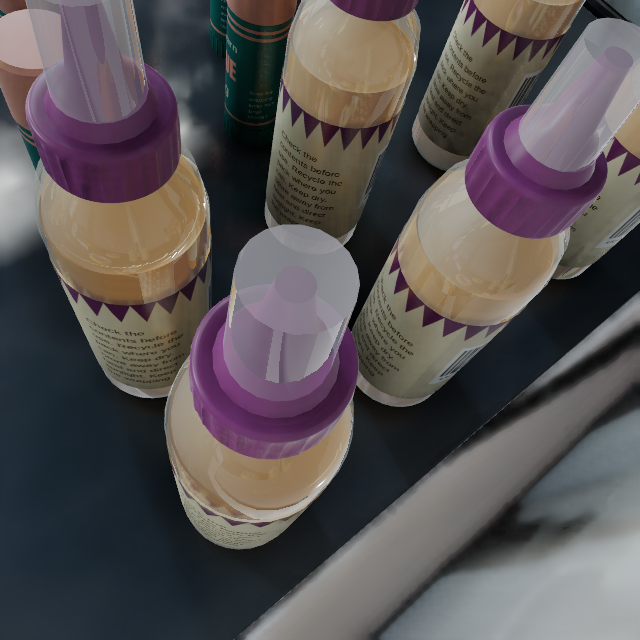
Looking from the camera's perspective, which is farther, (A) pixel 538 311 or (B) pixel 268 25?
(A) pixel 538 311

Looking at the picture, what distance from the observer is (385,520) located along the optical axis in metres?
0.493

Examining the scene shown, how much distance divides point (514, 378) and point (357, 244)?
71mm

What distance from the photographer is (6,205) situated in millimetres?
196

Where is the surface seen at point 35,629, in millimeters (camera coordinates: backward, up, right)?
(-147, -77, -71)

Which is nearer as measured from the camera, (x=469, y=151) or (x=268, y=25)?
(x=268, y=25)

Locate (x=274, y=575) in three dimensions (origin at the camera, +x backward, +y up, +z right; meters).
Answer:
(-0.161, -0.070, -0.012)

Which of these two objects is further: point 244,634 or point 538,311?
point 244,634

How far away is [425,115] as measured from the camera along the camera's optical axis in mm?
221

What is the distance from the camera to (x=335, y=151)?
0.515 feet

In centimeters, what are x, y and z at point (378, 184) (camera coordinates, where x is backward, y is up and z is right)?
(-22.6, 5.2, 2.2)

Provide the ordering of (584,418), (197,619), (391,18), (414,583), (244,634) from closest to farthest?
(391,18), (197,619), (414,583), (584,418), (244,634)

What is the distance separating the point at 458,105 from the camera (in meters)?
0.205

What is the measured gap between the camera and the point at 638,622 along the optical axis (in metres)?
0.078

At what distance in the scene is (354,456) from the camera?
17.9 centimetres

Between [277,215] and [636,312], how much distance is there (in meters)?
0.440

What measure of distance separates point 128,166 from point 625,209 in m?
0.150

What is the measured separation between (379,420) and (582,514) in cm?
6.6

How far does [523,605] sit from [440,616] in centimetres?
3.8

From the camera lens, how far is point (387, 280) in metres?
0.143

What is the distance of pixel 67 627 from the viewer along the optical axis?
0.485 feet

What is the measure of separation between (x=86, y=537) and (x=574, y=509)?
0.125m

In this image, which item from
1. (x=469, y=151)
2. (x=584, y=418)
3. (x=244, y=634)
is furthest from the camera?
(x=244, y=634)
